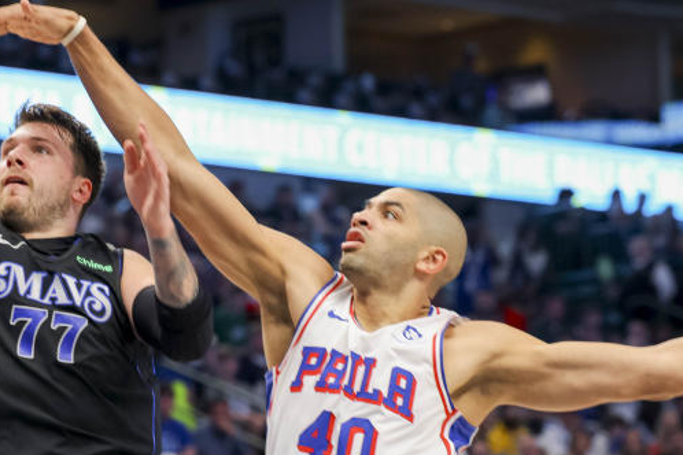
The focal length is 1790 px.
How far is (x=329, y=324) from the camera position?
558 cm

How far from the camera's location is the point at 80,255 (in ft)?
15.9

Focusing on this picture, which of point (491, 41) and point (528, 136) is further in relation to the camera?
point (491, 41)

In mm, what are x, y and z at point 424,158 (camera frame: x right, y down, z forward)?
(1102, -920, 23721)

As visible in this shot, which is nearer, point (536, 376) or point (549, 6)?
point (536, 376)

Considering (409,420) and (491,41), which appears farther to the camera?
(491,41)

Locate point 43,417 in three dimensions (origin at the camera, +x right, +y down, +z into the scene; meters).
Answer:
(-0.77, 0.49, 4.59)

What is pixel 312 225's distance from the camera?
20.5 metres

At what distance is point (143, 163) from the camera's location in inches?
179

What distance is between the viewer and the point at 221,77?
75.9ft

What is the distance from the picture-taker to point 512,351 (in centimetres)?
554

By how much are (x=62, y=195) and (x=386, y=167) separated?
1851cm

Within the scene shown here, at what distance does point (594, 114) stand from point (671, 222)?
3920 mm

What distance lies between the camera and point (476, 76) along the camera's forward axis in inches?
1087

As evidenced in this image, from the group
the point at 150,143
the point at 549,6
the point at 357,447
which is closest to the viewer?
the point at 150,143

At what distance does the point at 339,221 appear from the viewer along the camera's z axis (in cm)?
2106

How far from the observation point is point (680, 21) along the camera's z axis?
3026 centimetres

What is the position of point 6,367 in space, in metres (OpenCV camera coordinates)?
(-0.87, 0.36, 4.63)

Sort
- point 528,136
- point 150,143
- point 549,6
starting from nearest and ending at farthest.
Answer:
point 150,143 < point 528,136 < point 549,6

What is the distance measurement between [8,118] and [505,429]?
758 centimetres

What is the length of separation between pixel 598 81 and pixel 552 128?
6.01 metres

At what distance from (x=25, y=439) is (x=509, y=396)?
1654 mm

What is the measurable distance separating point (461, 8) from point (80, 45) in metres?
25.2
